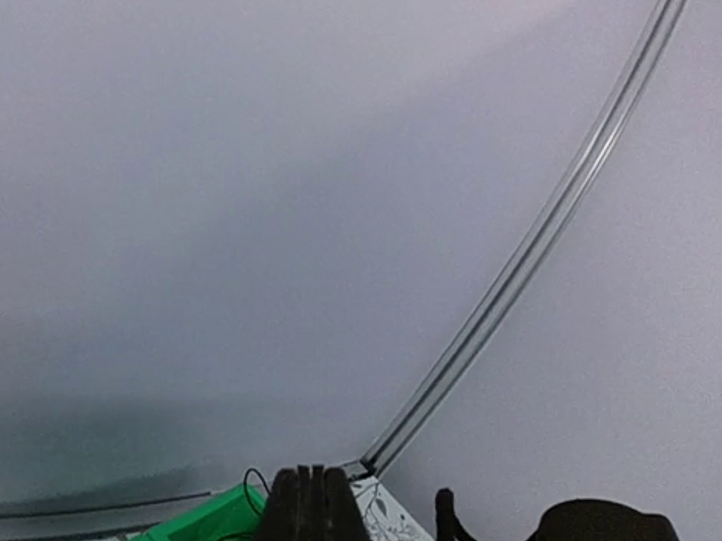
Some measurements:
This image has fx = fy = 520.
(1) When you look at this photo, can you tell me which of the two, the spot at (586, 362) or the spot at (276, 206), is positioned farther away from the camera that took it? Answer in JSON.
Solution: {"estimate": "spot at (586, 362)"}
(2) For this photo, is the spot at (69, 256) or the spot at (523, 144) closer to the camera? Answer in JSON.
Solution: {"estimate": "spot at (69, 256)"}
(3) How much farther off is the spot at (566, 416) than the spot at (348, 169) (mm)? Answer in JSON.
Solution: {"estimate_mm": 264}
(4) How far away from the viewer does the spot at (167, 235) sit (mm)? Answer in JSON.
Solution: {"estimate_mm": 276}
